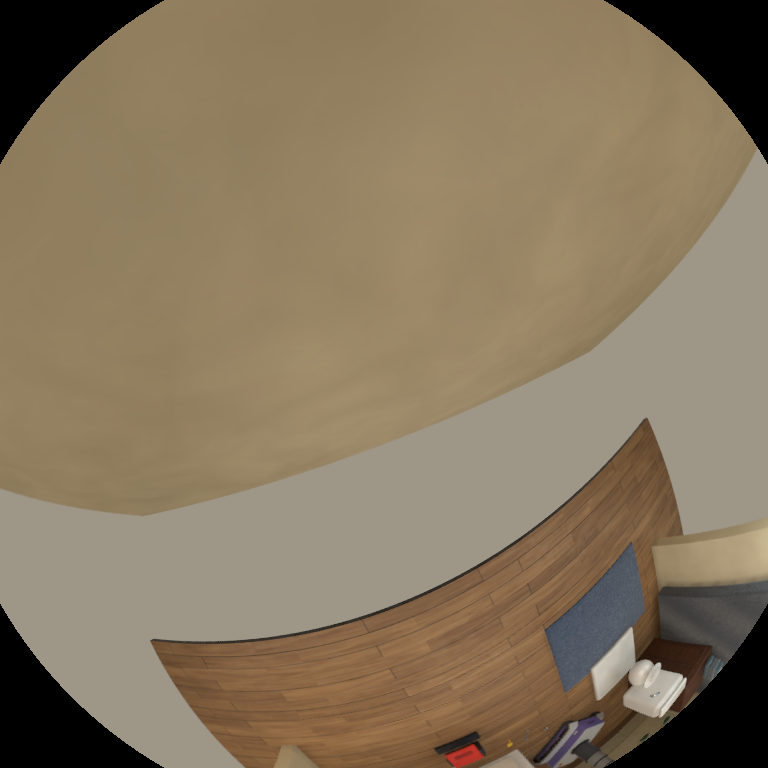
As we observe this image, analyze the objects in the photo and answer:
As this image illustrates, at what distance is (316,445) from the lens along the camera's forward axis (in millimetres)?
977

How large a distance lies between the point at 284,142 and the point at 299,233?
0.344 ft

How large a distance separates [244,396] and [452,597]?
4.828ft

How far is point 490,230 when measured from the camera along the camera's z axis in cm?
33.5

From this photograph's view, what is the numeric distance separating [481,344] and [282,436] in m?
0.647

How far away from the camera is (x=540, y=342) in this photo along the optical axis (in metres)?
0.970

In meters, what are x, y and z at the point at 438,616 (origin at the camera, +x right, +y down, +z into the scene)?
(0.300, 1.281, 1.055)

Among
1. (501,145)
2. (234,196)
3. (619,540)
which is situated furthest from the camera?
(619,540)

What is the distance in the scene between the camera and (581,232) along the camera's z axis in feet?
1.288

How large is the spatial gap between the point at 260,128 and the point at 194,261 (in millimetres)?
150

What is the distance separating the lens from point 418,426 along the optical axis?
1.413m

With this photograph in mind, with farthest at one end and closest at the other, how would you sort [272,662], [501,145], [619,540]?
1. [619,540]
2. [272,662]
3. [501,145]

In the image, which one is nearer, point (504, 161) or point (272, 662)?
point (504, 161)

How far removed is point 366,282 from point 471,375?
71.2 centimetres

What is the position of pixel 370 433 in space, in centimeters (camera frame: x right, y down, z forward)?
(-5.8, 21.2, 112.9)

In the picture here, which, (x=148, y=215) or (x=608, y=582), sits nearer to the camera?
(x=148, y=215)

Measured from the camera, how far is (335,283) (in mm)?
333

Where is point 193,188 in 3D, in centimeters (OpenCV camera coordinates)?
(-16.6, -17.0, 14.5)

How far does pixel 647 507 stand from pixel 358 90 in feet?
9.729

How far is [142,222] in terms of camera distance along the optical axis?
0.139 m

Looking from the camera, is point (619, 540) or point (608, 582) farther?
point (619, 540)

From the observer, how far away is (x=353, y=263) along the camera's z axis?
31.4cm

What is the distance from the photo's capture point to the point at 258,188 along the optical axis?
178mm
